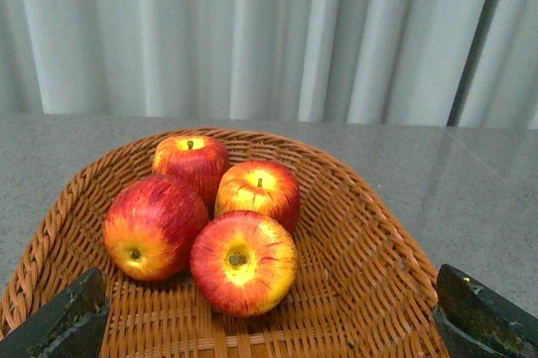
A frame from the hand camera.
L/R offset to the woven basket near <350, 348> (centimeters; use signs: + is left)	-6.8
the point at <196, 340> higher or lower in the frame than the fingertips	lower
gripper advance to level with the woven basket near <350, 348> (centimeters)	8.6
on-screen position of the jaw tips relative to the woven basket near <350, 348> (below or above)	above
